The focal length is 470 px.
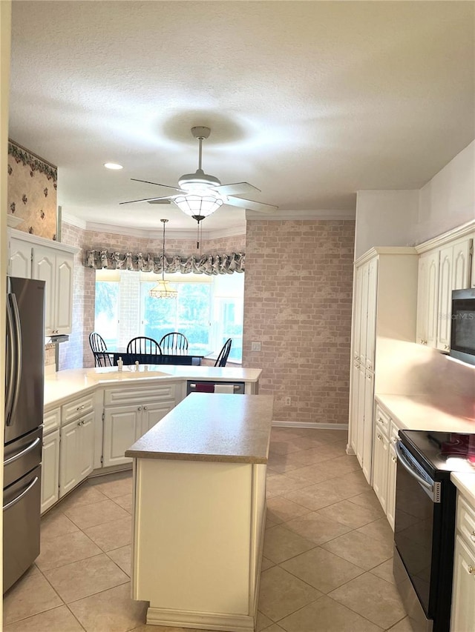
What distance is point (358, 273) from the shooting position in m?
4.86

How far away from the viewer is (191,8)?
1947 millimetres

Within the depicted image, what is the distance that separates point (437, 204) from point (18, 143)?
3498mm

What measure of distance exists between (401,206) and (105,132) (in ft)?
9.80

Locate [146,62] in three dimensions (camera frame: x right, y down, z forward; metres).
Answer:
(-0.46, -1.29, 2.39)

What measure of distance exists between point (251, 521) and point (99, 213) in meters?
5.55

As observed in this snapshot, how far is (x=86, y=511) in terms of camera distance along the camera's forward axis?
3453mm

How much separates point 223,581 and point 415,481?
40.2 inches

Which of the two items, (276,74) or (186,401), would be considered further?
(186,401)

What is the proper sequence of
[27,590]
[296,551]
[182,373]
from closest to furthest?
[27,590]
[296,551]
[182,373]

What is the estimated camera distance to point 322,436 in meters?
5.64

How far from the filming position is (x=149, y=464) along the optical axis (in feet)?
7.22

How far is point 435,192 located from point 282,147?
1.54 m

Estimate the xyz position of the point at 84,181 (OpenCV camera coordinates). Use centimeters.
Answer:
(-159, -140, 488)

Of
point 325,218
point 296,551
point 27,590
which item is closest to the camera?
point 27,590

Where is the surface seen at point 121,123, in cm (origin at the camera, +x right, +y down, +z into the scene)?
(-80, -132, 321)

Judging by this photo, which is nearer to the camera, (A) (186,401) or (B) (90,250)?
(A) (186,401)

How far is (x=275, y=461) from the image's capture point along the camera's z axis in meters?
4.67

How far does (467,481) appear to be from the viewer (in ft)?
6.10

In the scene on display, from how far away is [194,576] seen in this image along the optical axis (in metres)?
2.18

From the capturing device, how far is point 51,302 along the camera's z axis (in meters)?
3.81

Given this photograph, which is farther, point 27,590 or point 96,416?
point 96,416

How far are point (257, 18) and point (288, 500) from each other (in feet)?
10.7
